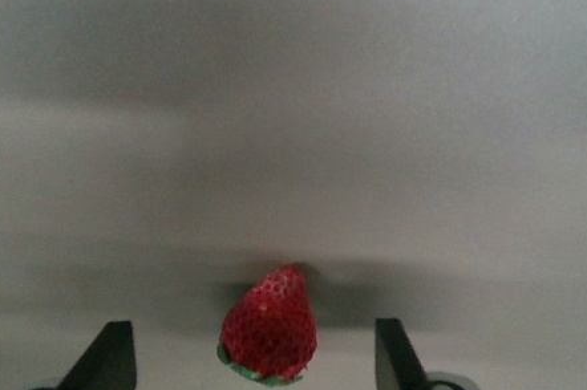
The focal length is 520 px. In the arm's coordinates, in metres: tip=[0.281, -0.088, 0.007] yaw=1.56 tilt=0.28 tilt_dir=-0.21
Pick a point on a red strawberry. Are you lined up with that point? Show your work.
Red strawberry: pixel (268, 341)
Spot straight below the gripper: (257, 358)
Error right in the image: about 0.005 m
Error up in the image: about 0.012 m
Image right, in the arm's axes = (cos(yaw), sin(yaw)) = (cos(1.56), sin(1.56)) = (0.011, 1.000)
Image up, in the arm's axes = (-sin(yaw), cos(yaw)) = (-1.000, 0.011)
Move = error right * image right + error up * image up = 0.005 * (0.011, 1.000) + 0.012 * (-1.000, 0.011) = (-0.012, 0.005) m
New position = tip + move = (0.281, -0.088) + (-0.012, 0.005) = (0.269, -0.083) m
Length of the move = sqrt((-0.012)^2 + 0.005^2) = 0.013 m
Lined up (within 0.02 m)? 0.013 < 0.02, so yes
